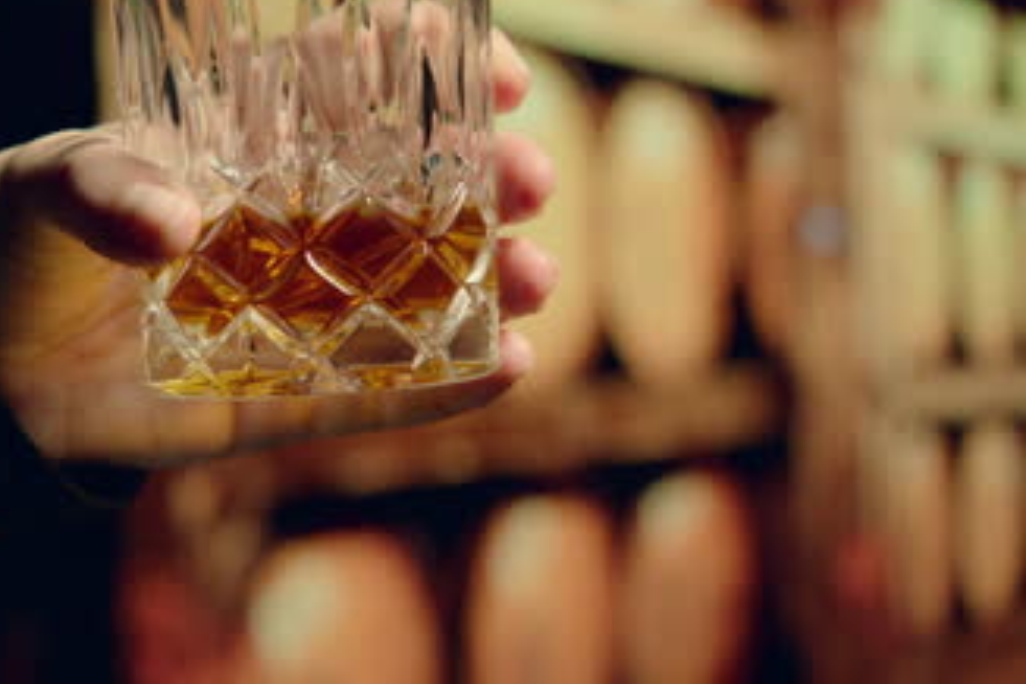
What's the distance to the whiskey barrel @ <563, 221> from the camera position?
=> Its depth is about 4.19 meters.
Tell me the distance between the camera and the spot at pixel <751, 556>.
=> About 4.87 meters.
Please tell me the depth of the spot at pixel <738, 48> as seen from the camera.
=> It's 4.68 meters away.
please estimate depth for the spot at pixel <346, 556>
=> I'd say 3.69 meters.
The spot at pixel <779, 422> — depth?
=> Looks like 4.88 meters.
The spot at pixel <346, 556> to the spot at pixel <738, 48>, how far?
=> Roughly 1.56 meters in a straight line.
